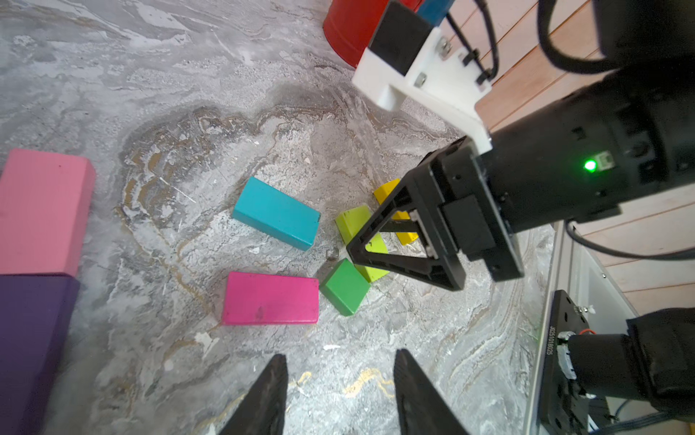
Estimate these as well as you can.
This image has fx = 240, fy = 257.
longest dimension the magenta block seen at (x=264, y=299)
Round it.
6 centimeters
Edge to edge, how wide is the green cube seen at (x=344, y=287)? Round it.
3 centimeters
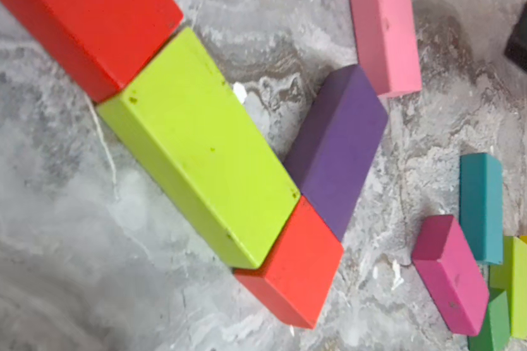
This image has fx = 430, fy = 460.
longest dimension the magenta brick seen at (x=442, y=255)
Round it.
6 centimeters
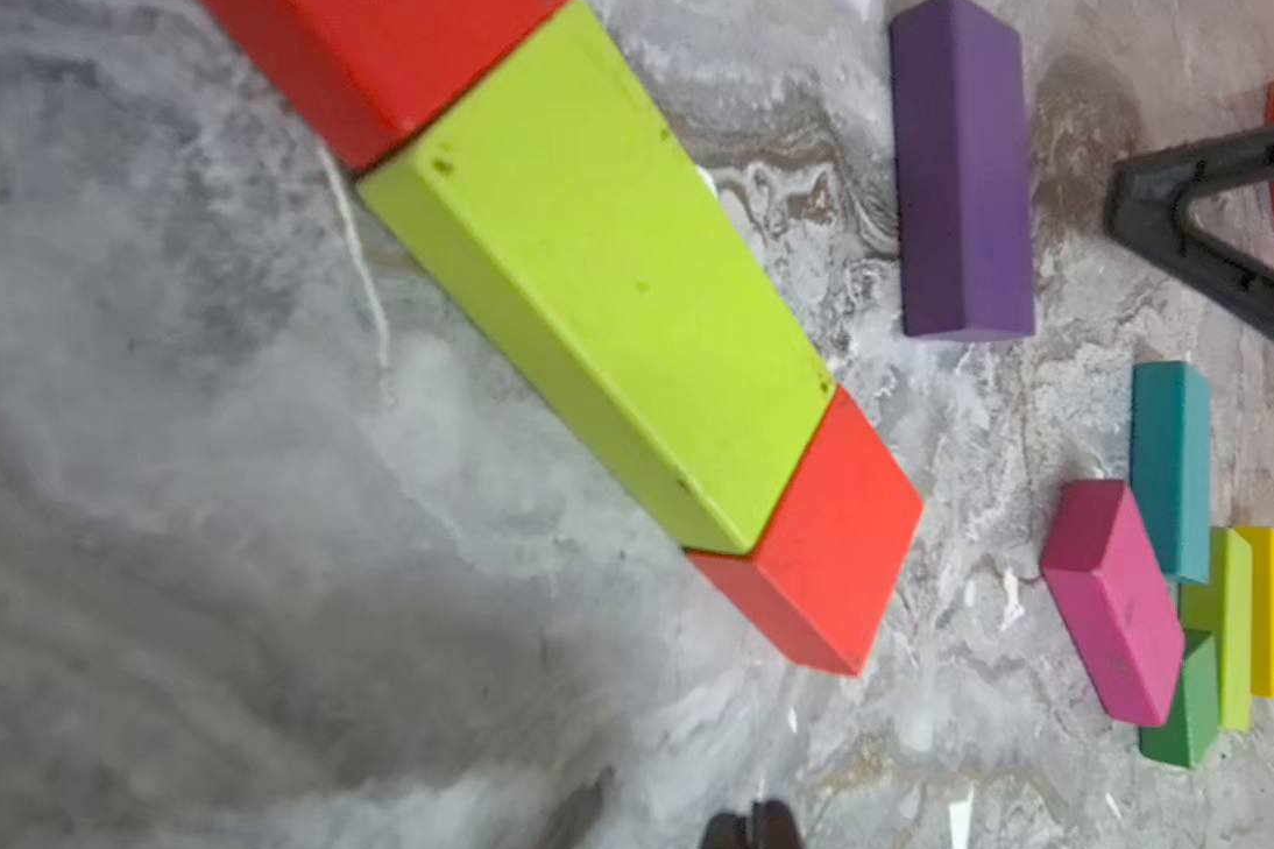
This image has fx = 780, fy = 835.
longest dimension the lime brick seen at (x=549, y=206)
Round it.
6 centimeters
